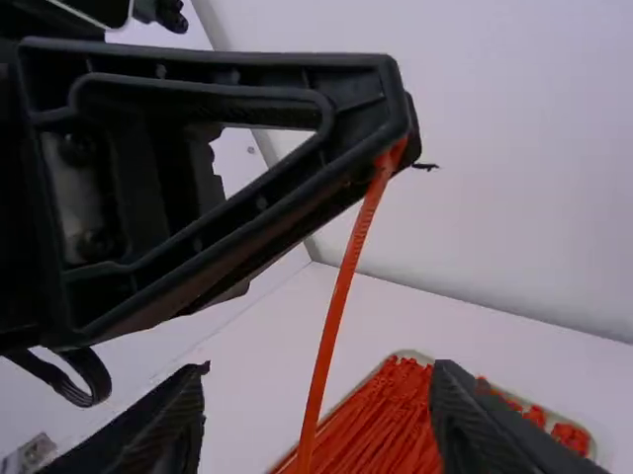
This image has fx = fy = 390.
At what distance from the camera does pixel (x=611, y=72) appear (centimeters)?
34.2cm
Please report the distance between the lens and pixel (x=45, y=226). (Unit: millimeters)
79mm
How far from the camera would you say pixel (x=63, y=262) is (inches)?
3.0in
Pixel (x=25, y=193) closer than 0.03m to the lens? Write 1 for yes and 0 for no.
0
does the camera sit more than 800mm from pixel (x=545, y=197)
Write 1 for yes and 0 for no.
0
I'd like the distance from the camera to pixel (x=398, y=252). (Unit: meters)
0.715m
